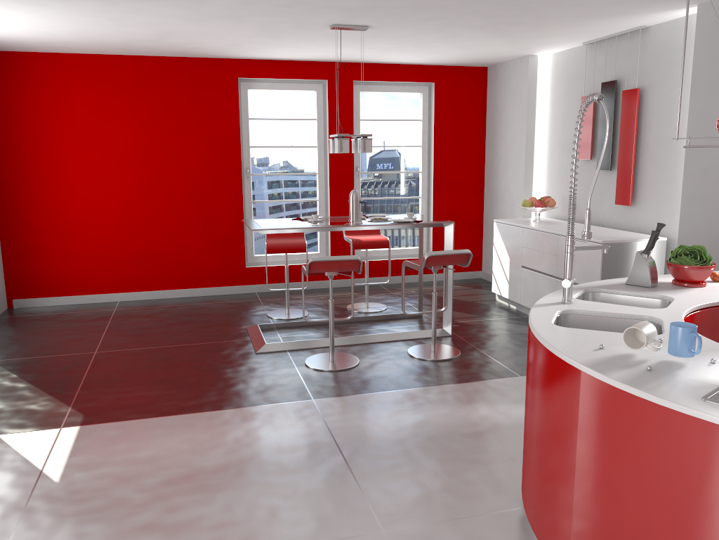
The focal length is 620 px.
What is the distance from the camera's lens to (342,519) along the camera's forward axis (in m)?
2.70

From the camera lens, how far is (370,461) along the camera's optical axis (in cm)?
321

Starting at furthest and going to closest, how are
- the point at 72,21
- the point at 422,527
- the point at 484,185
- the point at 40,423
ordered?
the point at 484,185 > the point at 72,21 > the point at 40,423 > the point at 422,527

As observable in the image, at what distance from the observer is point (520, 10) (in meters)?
4.62

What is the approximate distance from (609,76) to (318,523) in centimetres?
487

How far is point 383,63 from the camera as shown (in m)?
7.19

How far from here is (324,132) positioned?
7279mm

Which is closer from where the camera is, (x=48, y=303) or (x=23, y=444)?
(x=23, y=444)

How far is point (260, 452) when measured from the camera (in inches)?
131

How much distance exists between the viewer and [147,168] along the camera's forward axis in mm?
6709

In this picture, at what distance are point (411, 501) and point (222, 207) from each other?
4.84m

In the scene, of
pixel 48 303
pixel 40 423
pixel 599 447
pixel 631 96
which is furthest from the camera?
pixel 48 303

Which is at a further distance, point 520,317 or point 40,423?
point 520,317

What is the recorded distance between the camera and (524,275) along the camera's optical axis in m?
6.08

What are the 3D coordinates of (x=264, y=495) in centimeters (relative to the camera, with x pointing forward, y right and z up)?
(290, -44, -105)

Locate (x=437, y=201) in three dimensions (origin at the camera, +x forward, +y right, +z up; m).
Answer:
(7.67, 0.96, 0.84)

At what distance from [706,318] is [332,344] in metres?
2.62

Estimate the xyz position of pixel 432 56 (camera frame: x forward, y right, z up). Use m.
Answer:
(6.73, 0.78, 2.30)

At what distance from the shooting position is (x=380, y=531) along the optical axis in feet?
8.59

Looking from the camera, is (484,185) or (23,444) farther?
(484,185)

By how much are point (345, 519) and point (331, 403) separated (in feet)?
4.24

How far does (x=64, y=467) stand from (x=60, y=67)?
4.65 m

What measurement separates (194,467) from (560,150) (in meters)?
5.02
